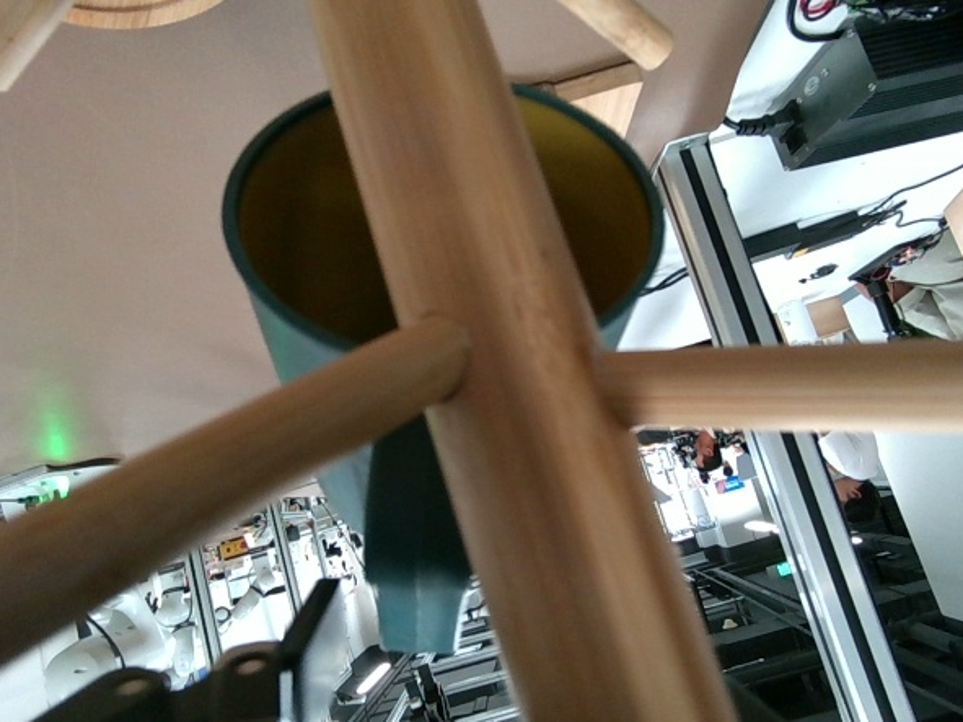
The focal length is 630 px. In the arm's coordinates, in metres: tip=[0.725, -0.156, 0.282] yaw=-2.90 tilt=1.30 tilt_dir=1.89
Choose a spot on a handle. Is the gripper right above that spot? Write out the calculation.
Handle: pixel (10, 31)
Going straight down, the gripper lands: above the picture
Offset right in the picture ≈ -0.079 m
Offset up in the picture ≈ -0.004 m
Picture right, in the arm's axes = (cos(yaw), sin(yaw)) = (cos(-2.90), sin(-2.90)) = (-0.971, -0.239)
Picture up, in the arm's axes = (-sin(yaw), cos(yaw)) = (0.239, -0.971)
Move = offset right × picture right + offset up × picture up = -0.079 × (-0.971, -0.239) + (-0.004) × (0.239, -0.971) = (0.076, 0.023) m
Goal = tip + move = (0.725, -0.156) + (0.076, 0.023) = (0.801, -0.133) m
Distance to move = √(0.076² + 0.023²) = 0.079 m
Lined up (within 0.02 m)? 0.079 ≥ 0.02, so no
